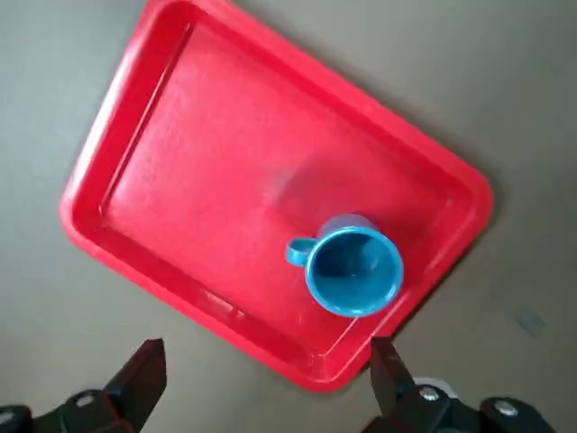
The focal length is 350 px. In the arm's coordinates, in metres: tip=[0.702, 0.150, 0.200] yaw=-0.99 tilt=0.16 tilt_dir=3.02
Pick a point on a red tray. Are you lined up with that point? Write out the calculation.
Red tray: at (227, 144)
Going straight down, the gripper lands at: (302, 227)
Offset right in the image ≈ -0.070 m
Offset up in the image ≈ 0.079 m
Image right, in the arm's axes = (cos(yaw), sin(yaw)) = (cos(-0.99), sin(-0.99)) = (0.549, -0.836)
Image up, in the arm's axes = (-sin(yaw), cos(yaw)) = (0.836, 0.549)
Move = offset right × image right + offset up × image up = -0.070 × (0.549, -0.836) + 0.079 × (0.836, 0.549) = (0.028, 0.102) m
New position = tip + move = (0.702, 0.150) + (0.028, 0.102) = (0.730, 0.252) m
Distance to move = √(0.028² + 0.102²) = 0.106 m
Lined up (within 0.02 m)? 0.106 ≥ 0.02, so no
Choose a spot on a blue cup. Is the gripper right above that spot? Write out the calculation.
Blue cup: at (352, 263)
Going straight down, the gripper lands at: (302, 227)
Offset right in the image ≈ 0.049 m
Offset up in the image ≈ -0.035 m
Image right, in the arm's axes = (cos(yaw), sin(yaw)) = (cos(-0.99), sin(-0.99)) = (0.549, -0.836)
Image up, in the arm's axes = (-sin(yaw), cos(yaw)) = (0.836, 0.549)
Move = offset right × image right + offset up × image up = 0.049 × (0.549, -0.836) + (-0.035) × (0.836, 0.549) = (-0.002, -0.060) m
New position = tip + move = (0.702, 0.150) + (-0.002, -0.060) = (0.700, 0.090) m
Distance to move = √((-0.002)² + (-0.060)²) = 0.060 m
Lined up (within 0.02 m)? 0.060 ≥ 0.02, so no
